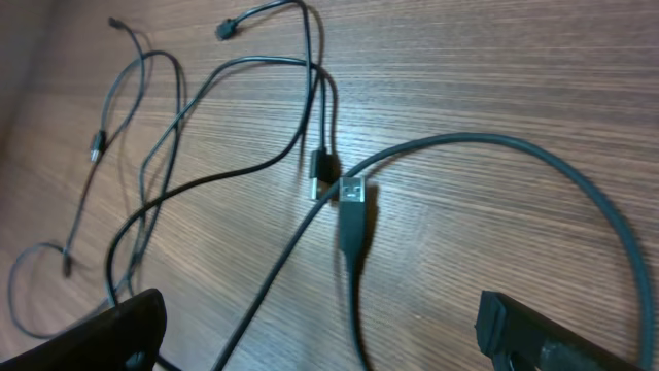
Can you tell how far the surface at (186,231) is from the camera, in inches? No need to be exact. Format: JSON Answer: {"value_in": 10}
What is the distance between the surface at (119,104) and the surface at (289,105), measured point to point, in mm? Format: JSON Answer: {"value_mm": 233}
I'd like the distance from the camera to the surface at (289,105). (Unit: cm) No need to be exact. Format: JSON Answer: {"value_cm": 22}
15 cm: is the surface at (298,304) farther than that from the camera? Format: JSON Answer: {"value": true}
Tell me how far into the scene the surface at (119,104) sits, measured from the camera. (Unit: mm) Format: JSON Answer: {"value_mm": 350}
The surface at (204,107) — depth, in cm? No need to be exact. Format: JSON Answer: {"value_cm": 27}
